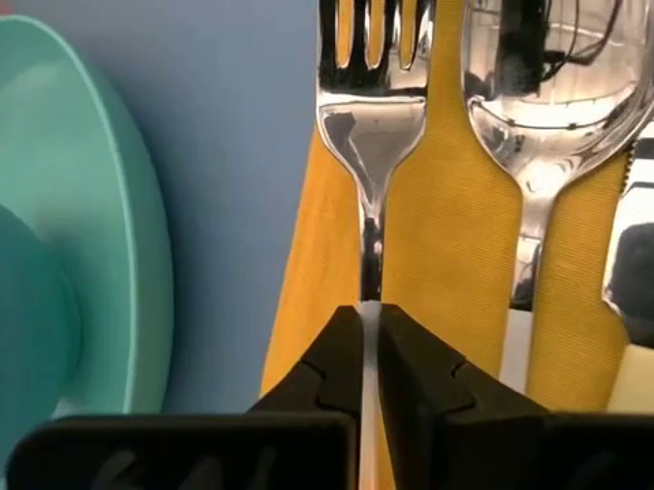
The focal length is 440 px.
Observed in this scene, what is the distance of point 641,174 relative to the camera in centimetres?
8.7

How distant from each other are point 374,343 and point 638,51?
78mm

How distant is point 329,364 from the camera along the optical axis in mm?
73

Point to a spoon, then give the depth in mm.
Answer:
(552, 94), 94 mm

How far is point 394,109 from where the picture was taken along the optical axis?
9.4cm

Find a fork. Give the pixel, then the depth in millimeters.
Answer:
(369, 82), 94 millimeters

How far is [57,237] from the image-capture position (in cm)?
21.2

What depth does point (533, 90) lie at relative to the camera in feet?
0.313

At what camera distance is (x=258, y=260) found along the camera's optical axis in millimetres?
153

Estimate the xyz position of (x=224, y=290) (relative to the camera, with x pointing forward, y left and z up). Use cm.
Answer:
(16.1, 3.8, -1.7)

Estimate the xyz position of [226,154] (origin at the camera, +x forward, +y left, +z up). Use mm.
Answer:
(162, 37, 33)

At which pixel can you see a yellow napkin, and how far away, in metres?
(455, 259), 0.110 metres

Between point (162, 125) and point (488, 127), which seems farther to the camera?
point (162, 125)

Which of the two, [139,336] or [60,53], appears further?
[60,53]

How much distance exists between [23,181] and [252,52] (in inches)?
6.27

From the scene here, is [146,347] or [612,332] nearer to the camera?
[612,332]

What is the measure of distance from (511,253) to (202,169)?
116 mm

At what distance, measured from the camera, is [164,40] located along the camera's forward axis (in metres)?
0.182

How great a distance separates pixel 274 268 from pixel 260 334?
0.93 inches

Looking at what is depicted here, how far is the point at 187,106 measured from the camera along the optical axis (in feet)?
0.570
